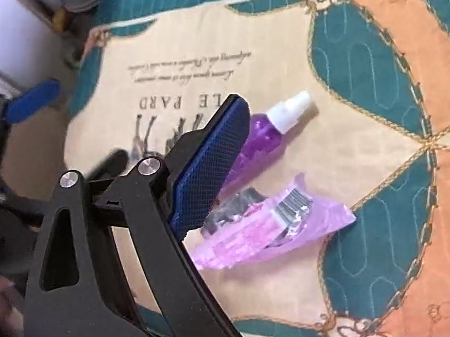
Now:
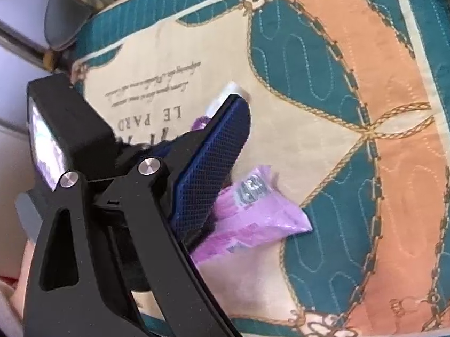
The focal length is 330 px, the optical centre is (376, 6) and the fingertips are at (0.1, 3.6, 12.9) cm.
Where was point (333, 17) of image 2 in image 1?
[403, 31]
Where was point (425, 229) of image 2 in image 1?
out of view
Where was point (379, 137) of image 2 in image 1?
[440, 148]
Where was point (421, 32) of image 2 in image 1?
out of view
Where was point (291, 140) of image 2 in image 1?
[347, 144]
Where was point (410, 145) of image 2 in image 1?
out of view
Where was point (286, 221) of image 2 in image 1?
[329, 225]
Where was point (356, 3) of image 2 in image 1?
[426, 21]
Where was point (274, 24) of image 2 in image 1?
[339, 27]
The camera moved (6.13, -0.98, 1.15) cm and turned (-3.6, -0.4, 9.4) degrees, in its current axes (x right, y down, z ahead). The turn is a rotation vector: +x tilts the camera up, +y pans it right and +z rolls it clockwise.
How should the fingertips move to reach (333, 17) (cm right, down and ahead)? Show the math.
In image 1: (403, 31)
Lens distortion: small
Without the rotation = (403, 31) rotated by (3.6, 0.4, -9.4) degrees = (407, 5)
Parallax in x = 407 − 333 = 74 px
Pixels from centre = 407 − 376 = 31 px
Depth = (focal length × move right − pixels from centre × move ahead) / parallax = (330 × 6.13 − 31 × 1.15) / 74 = (2022.9 − 35.65) / 74 = 1987.25 / 74 = 26.9 cm
Right of the camera = (x − centre x) × depth / focal length = (333 − 376) × 26.9 / 330 = -3.5 cm
Down from the camera = (y − centre y) × depth / focal length = (17 − 6) × 26.9 / 330 = 0.9 cm
Offset = (right, down, depth) − fingertips = (-3.5, 0.9, 26.9) − (0.1, 3.6, 12.9) = (-3.6, -2.7, 14.0) cm
Is that point where the fingertips would close? no
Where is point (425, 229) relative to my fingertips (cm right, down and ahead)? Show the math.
In image 1: out of view, so can't triangulate
Depth ≈ 17.9 cm
Right of the camera ≈ 3.2 cm
Down from the camera ≈ 14.7 cm
Offset = (right, down, depth) − fingertips = (3.2, 14.7, 17.9) − (0.1, 3.6, 12.9) = (3.1, 11.1, 5.0) cm
Is that point where the fingertips would close? no
